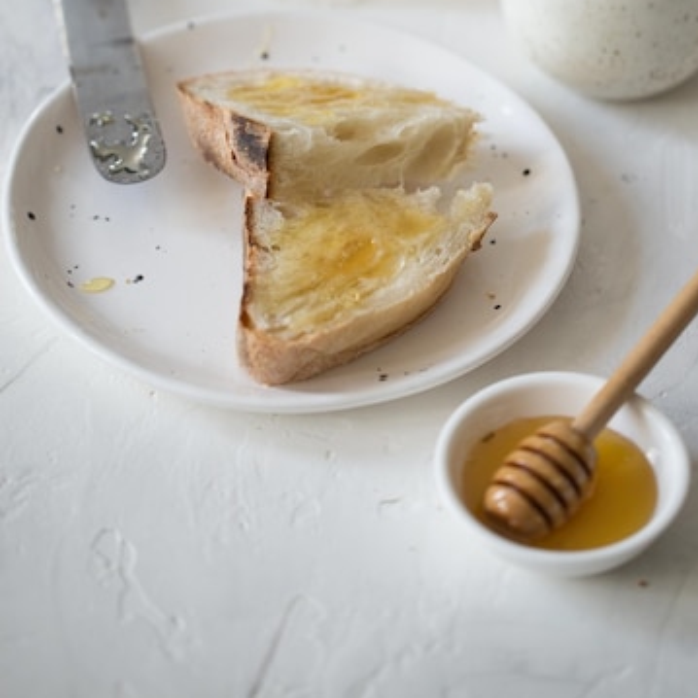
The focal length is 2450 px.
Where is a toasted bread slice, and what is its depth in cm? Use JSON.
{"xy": [321, 131], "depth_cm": 74.6}
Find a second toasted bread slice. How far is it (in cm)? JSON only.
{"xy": [349, 273], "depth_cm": 71.8}
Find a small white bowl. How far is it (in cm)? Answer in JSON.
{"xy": [566, 405], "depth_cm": 68.9}
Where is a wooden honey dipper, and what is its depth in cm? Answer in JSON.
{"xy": [570, 444], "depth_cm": 66.5}
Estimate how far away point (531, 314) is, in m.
0.723
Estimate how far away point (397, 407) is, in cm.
71.7
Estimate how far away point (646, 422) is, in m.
0.682
